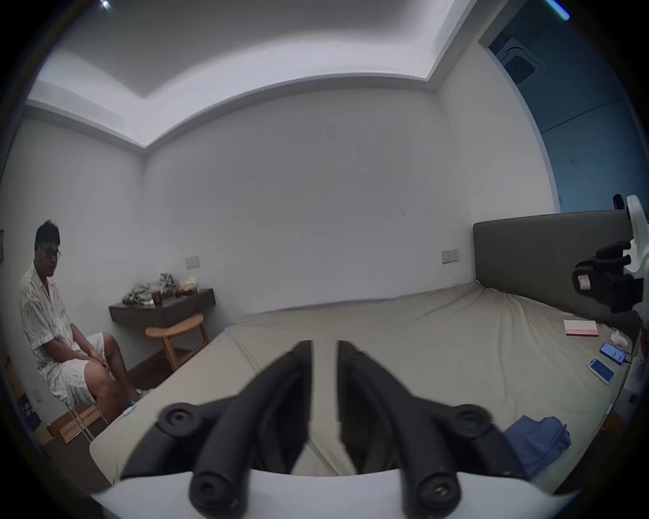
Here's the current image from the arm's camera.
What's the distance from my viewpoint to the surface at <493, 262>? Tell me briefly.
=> Approximately 1.09m.
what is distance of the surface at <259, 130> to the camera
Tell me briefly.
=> Close to 1.34m.
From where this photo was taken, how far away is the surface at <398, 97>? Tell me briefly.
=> Estimated at 1.26m.
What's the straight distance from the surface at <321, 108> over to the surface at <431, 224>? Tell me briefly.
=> Straight line: 1.33m.
